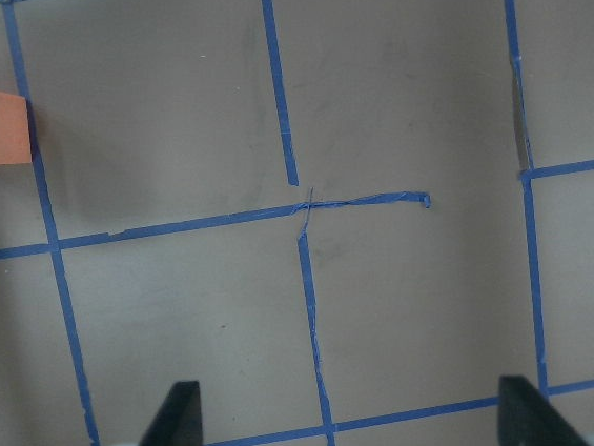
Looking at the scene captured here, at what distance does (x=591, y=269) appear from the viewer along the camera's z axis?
51.1cm

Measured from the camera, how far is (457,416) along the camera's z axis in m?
0.53

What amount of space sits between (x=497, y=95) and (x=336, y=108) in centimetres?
16.3

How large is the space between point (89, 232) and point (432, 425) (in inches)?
16.22

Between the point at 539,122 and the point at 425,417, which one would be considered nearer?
the point at 539,122

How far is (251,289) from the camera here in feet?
1.65

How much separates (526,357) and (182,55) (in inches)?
18.62

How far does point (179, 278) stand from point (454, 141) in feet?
1.02

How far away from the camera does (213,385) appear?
1.690 ft

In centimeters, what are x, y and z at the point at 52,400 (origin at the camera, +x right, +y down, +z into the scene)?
(-25.3, 18.3, 51.2)

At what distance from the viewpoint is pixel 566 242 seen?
0.51 m

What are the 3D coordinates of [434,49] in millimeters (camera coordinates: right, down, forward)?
(136, -171, 476)

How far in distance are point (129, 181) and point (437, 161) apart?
1.011 feet

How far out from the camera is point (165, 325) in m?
0.51

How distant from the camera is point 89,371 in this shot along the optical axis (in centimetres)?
50.9

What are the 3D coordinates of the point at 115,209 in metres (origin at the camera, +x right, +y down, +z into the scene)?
(-0.180, -0.013, 0.488)

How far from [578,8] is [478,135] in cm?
15.8

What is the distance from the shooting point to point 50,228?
48.8 cm

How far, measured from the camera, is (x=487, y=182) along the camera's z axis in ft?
1.62

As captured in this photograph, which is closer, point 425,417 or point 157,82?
point 157,82

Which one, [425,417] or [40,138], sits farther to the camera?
[425,417]
